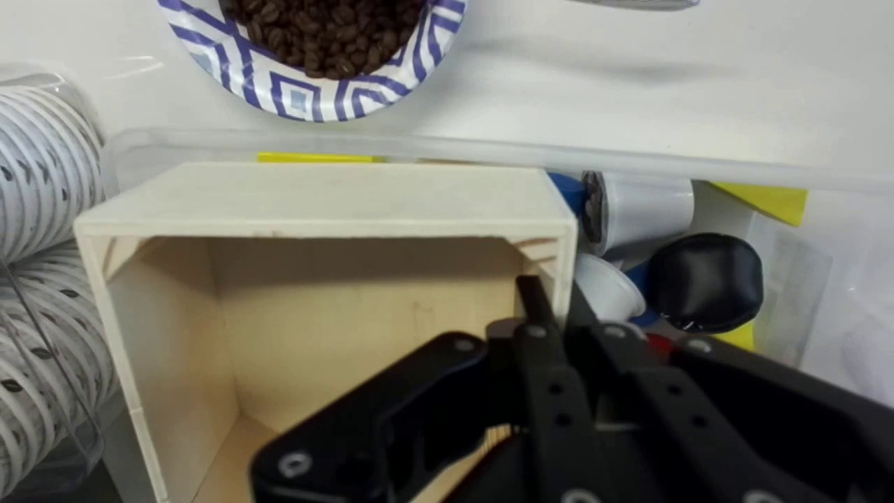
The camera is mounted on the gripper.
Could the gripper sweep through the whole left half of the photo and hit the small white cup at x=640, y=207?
no

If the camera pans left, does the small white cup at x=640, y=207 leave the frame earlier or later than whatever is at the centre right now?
earlier

